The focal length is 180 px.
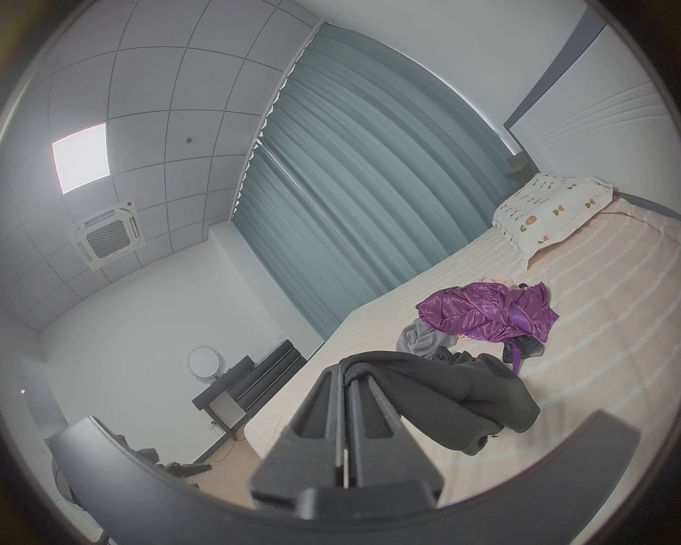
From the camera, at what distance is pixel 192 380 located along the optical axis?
6.293 feet

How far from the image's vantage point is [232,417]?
1.928 metres

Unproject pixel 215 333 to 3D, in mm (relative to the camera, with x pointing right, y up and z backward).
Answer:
(-1922, -929, -2429)

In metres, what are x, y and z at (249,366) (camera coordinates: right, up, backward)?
(-1.256, -1.298, -2.241)

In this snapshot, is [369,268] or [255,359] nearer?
[369,268]

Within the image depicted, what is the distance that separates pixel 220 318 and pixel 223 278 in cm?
72.5

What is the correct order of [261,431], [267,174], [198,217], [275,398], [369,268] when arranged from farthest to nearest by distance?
[198,217] > [267,174] > [369,268] > [275,398] > [261,431]

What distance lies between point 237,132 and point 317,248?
1789 mm

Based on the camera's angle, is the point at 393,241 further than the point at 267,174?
No

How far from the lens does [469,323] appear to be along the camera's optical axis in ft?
1.463

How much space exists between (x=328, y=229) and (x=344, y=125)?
3.557 ft

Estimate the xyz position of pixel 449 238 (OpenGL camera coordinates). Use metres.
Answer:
(0.934, 0.293, -1.415)

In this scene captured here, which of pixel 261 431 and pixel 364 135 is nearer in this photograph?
pixel 261 431

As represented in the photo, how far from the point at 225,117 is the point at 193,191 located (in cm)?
106.2

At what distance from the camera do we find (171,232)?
7.110 ft

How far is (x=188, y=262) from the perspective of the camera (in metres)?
2.624

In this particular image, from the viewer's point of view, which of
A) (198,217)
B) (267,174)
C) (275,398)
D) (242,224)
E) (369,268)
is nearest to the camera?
(275,398)

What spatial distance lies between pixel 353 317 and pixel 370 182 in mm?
1245

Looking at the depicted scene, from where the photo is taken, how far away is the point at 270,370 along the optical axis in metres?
2.375

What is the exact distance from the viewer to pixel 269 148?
1967 millimetres

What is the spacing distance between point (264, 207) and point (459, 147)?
2.435m

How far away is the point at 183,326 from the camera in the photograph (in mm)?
2177

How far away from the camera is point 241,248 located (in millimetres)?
2962
